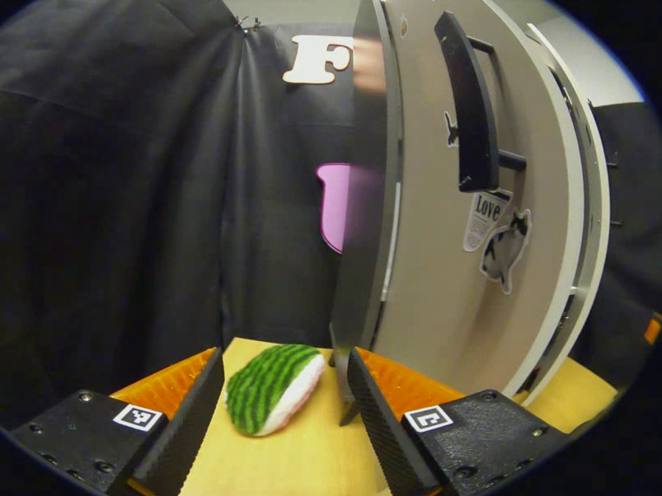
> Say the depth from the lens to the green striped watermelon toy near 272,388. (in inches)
14.9 inches
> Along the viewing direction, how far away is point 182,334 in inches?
26.2 inches
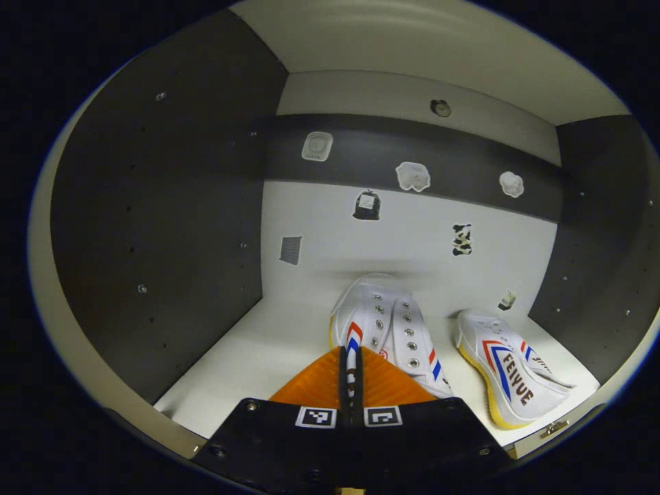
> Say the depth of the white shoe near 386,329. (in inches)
6.8 inches
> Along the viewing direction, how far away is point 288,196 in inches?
12.8 inches
